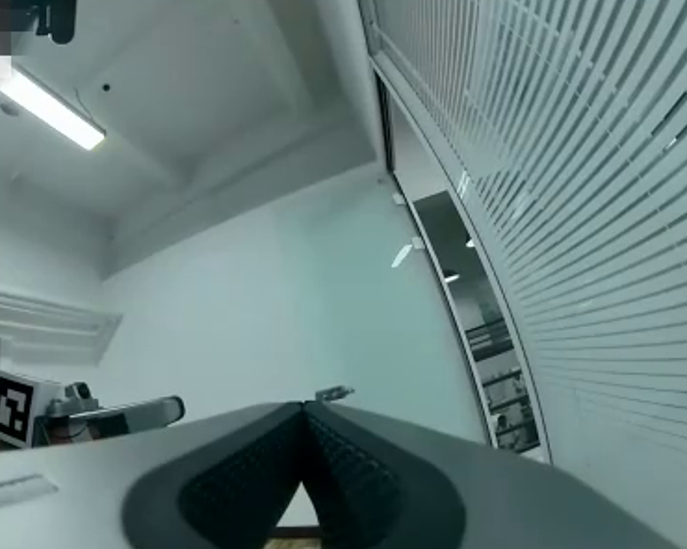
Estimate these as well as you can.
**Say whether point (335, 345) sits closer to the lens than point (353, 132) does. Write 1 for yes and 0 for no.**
1

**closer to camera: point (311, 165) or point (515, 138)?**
Point (515, 138).

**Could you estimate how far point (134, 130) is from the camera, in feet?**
6.2 ft.

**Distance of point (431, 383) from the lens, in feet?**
5.1 ft.

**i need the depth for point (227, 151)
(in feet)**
8.2 ft.

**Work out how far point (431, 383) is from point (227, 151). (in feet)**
8.8 ft.

